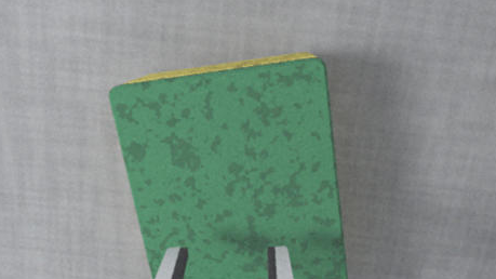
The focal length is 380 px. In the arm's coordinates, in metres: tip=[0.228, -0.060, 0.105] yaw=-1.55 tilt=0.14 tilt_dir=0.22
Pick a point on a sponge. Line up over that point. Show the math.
Sponge: pixel (238, 182)
Going straight down, the gripper lands at: (231, 231)
Offset right in the picture ≈ 0.002 m
Offset up in the picture ≈ 0.019 m
Picture right, in the arm's axes = (cos(yaw), sin(yaw)) = (cos(-1.55), sin(-1.55)) = (0.021, -1.000)
Picture up, in the arm's axes = (-sin(yaw), cos(yaw)) = (1.000, 0.021)
Move = offset right * picture right + offset up * picture up = 0.002 * (0.021, -1.000) + 0.019 * (1.000, 0.021) = (0.019, -0.002) m
New position = tip + move = (0.228, -0.060) + (0.019, -0.002) = (0.247, -0.062) m
Length of the move = sqrt(0.019^2 + (-0.002)^2) = 0.019 m
Lined up before the move (within 0.02 m)? 0.019 < 0.02, so yes
